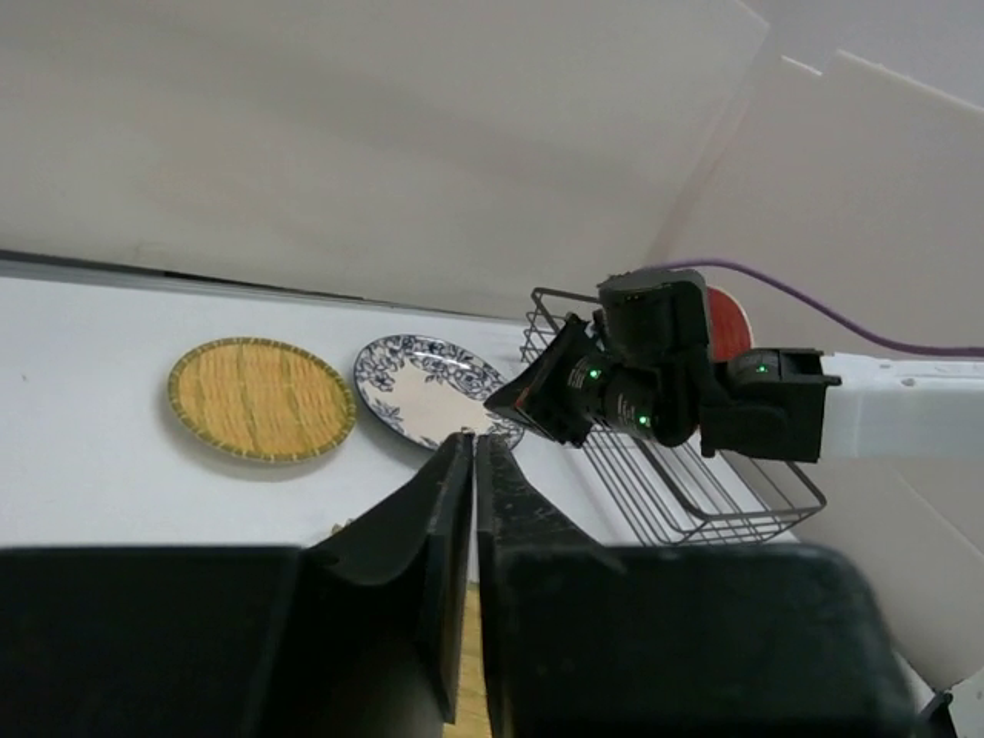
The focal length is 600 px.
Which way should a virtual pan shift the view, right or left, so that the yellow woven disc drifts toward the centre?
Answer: left
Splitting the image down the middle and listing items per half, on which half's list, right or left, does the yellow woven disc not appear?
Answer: right
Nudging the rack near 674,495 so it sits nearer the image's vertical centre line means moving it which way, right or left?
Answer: left
